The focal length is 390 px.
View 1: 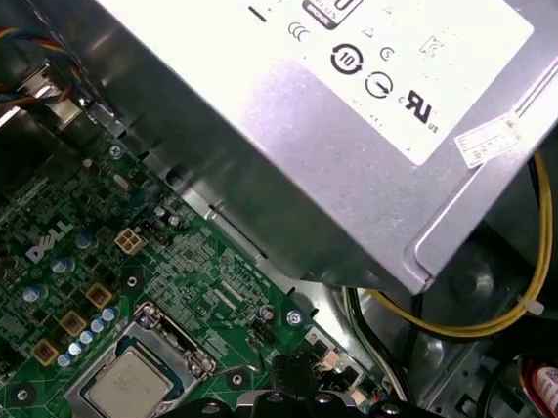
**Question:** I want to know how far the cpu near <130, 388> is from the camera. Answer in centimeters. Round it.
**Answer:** 19 cm

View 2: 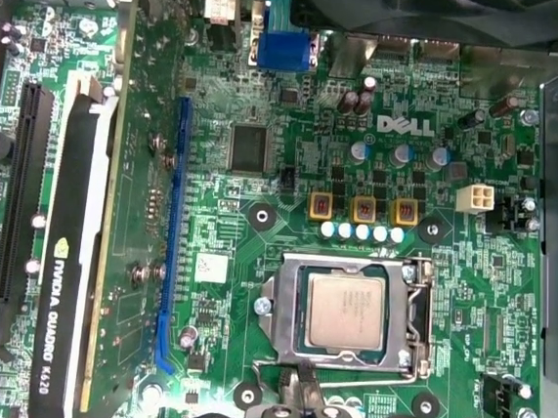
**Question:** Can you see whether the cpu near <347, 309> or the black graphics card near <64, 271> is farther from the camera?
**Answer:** the cpu

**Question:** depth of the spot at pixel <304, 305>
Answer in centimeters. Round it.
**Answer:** 16 cm

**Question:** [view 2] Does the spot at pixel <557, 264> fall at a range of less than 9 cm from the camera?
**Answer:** no

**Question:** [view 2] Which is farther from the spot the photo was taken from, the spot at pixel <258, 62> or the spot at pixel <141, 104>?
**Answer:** the spot at pixel <258, 62>

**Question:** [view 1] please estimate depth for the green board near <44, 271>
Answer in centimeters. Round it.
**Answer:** 20 cm

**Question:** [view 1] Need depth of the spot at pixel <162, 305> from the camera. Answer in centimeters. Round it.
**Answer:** 20 cm

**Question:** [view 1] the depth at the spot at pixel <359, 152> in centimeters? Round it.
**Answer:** 8 cm

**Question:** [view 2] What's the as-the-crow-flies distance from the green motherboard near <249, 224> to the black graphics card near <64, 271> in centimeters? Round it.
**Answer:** 9 cm

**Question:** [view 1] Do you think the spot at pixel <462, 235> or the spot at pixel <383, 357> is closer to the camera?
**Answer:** the spot at pixel <462, 235>

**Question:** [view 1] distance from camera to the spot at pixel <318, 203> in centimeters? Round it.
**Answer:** 7 cm

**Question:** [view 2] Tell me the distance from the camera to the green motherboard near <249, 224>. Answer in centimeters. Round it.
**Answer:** 17 cm

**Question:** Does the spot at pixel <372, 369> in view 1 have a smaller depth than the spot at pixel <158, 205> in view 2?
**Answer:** no

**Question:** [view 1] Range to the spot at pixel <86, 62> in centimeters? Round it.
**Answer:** 14 cm

